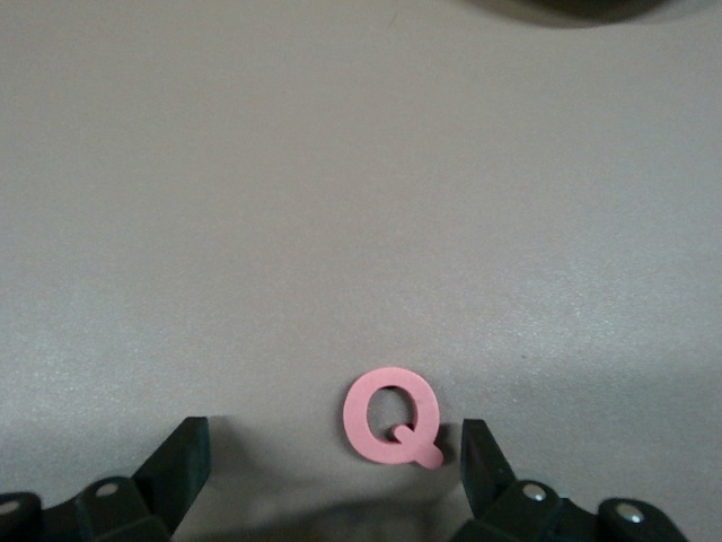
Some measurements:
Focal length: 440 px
Say the depth of the surface at 308,311. Use cm. Just the number. Answer: 16.2
What's the range from the camera to the surface at 360,294, in cm? Just the number. Answer: 16.5
The surface at 91,238 and the surface at 525,217: distance, in cm? Just the number. Answer: 16.9
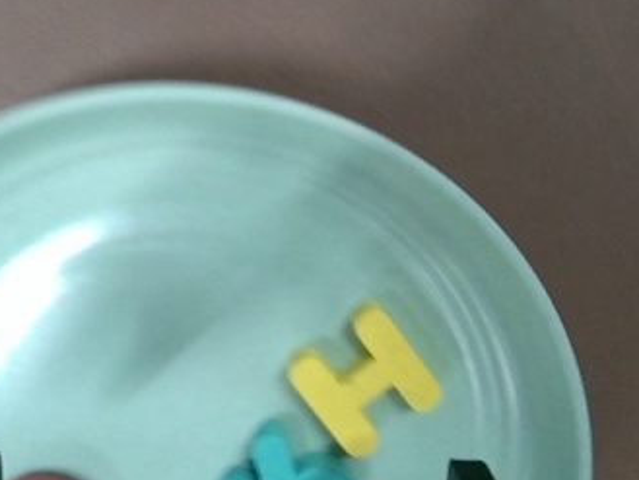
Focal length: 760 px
Say the depth of the surface at 610,459. Use cm. Just the number. Answer: 22.0
What's the range from the camera to the surface at 263,315, in cm? Just the number. Answer: 19.7
The surface at 610,459 and the surface at 187,401: distance, in cm? Just the number. Answer: 12.1
